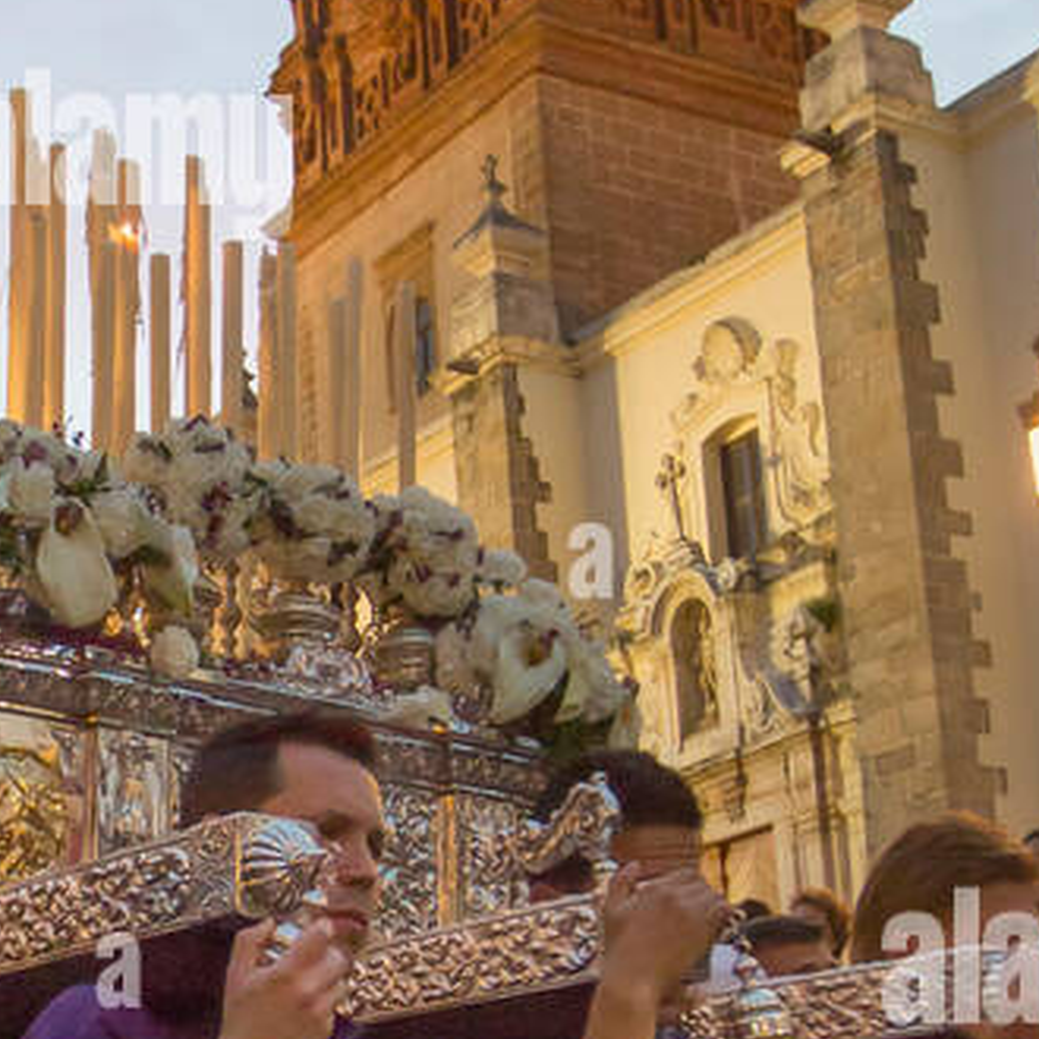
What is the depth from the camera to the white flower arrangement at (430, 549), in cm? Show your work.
Opposite edges: (421, 488), (421, 625)
Physical span parallel to the image plane ≈ 32.3 cm
Apparent span = 625 - 488 = 137 px
Focal length ≈ 2690 px
Depth = focal length * physical span / apparent span = 2690 * 32.3 / 137 = 634.2 cm
